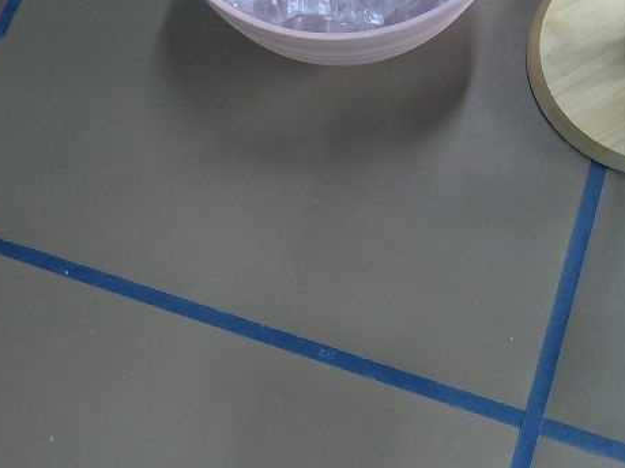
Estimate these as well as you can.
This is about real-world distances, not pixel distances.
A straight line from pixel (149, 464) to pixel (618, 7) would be 0.391 meters long.
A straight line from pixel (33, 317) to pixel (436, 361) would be 0.242 meters long.
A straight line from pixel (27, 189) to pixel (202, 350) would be 0.154 meters long.
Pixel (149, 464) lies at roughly 0.360 meters from the camera.
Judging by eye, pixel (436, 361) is 0.358 meters from the camera.
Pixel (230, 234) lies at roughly 0.386 meters from the camera.
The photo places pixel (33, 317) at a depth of 0.385 meters.
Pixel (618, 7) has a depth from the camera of 0.382 meters.
